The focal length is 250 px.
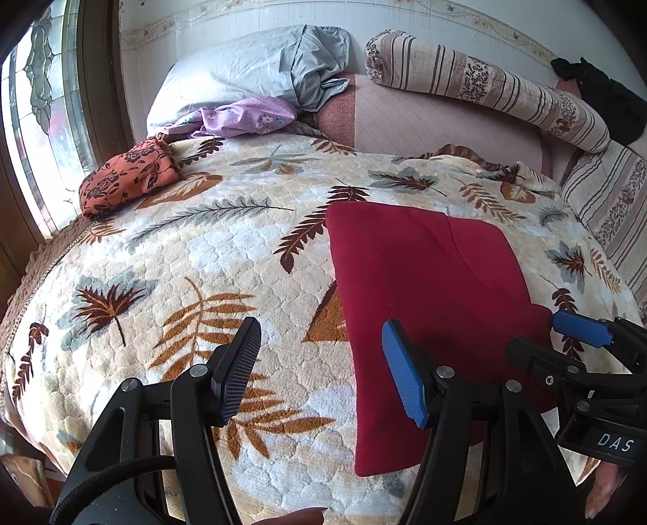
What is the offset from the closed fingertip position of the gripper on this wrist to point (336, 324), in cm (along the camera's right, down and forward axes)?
(1.5, 1.9, 9.2)

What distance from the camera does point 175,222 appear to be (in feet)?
1.070

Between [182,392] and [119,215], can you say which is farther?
[119,215]

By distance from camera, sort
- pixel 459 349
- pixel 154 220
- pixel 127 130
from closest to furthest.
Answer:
pixel 459 349 < pixel 154 220 < pixel 127 130

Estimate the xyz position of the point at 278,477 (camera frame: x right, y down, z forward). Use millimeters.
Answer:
(-29, 145, 122)

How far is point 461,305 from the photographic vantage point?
17.5 centimetres

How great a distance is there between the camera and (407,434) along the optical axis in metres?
0.110

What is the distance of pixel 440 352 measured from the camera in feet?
0.467

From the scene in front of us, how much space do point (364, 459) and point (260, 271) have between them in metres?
0.209

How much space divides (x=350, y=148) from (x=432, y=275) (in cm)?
46.3

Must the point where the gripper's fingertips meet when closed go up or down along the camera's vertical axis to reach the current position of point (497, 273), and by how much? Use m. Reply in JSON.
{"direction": "up", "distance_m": 0.026}

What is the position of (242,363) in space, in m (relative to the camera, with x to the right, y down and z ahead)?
(-0.031, 0.039, 0.090)

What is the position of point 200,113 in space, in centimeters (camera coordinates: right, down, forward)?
(-31.2, -39.4, 50.6)

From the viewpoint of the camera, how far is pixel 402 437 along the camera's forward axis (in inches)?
4.32

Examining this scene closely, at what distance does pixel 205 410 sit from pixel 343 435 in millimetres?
126

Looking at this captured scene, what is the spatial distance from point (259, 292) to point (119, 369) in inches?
6.51

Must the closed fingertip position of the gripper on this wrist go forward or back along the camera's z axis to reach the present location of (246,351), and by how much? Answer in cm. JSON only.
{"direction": "back", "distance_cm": 3.4}

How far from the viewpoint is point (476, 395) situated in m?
0.064

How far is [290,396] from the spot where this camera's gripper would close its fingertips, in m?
0.079

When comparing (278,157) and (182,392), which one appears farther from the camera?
(278,157)

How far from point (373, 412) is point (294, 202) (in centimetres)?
31.5

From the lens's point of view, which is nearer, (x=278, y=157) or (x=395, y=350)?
(x=395, y=350)

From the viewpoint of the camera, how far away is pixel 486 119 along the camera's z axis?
1.624ft

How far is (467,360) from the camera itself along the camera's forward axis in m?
0.138

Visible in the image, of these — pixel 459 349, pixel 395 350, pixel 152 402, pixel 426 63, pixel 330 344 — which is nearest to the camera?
pixel 152 402

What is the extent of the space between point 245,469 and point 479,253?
0.912 ft

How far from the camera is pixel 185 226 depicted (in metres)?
0.318
